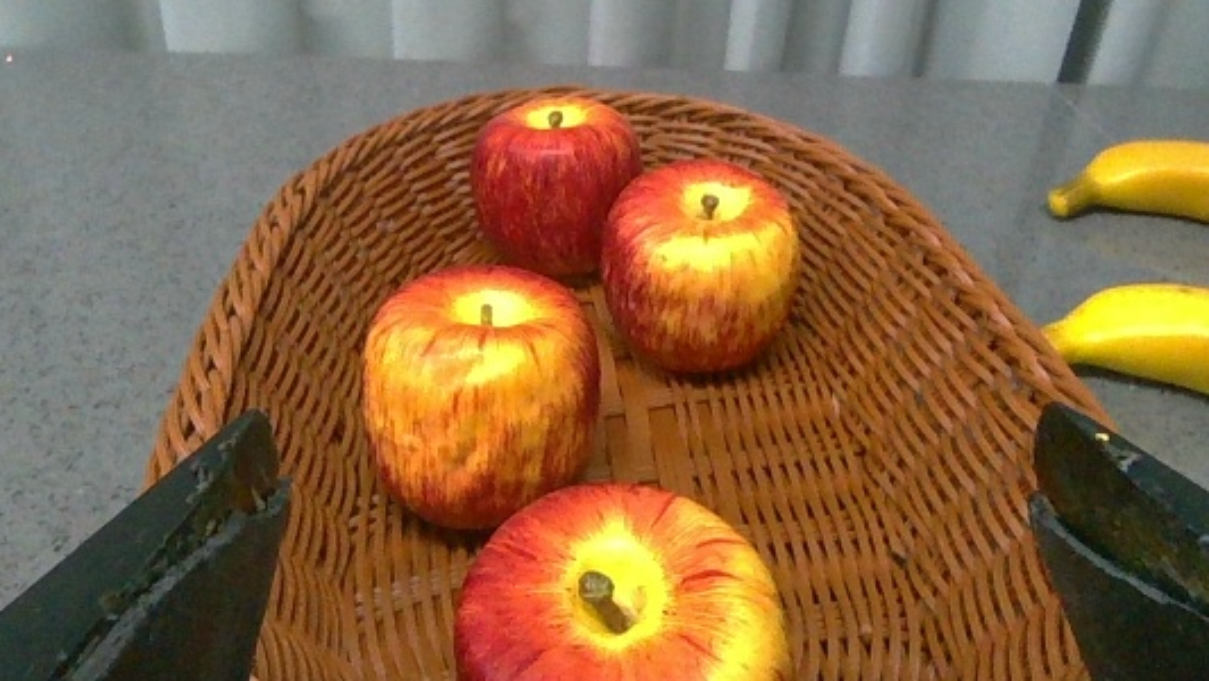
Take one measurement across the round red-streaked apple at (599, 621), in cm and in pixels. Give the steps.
True span ≈ 6.4 cm
Edge pixels: (457, 621), (783, 621)
Apparent span = 783 - 457 = 326 px
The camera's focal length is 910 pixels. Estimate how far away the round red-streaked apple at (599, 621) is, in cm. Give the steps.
Depth = focal length · true span / apparent span = 910 · 6.4 / 326 = 17.9 cm
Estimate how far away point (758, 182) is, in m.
0.327
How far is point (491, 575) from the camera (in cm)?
18.2
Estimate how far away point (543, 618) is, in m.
0.172
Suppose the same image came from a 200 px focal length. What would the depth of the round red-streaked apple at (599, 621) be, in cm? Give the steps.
Depth = focal length · true span / apparent span = 200 · 6.4 / 326 = 3.9 cm
